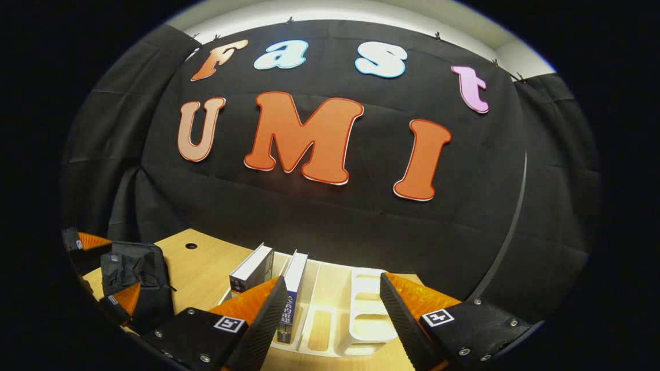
The cream bookshelf located at (359, 312) and the wooden table located at (199, 273) are 20 inches apart.
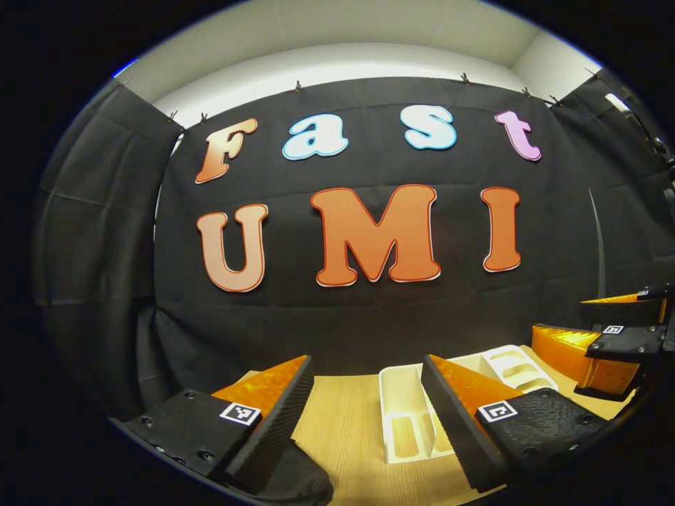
The surface at (549, 222) and the table located at (347, 426) are 40 inches apart.
